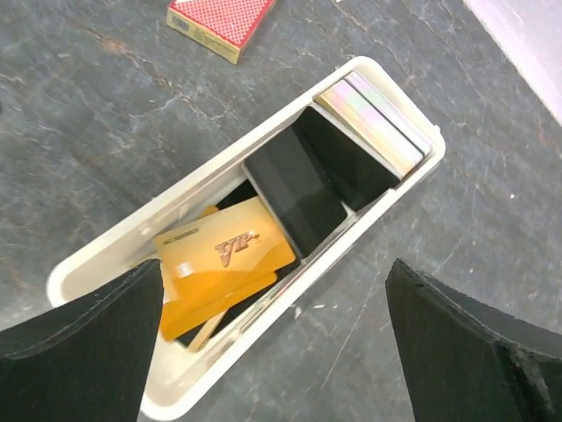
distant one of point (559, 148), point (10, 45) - Point (559, 148)
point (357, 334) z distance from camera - 317 mm
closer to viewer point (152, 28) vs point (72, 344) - Point (72, 344)
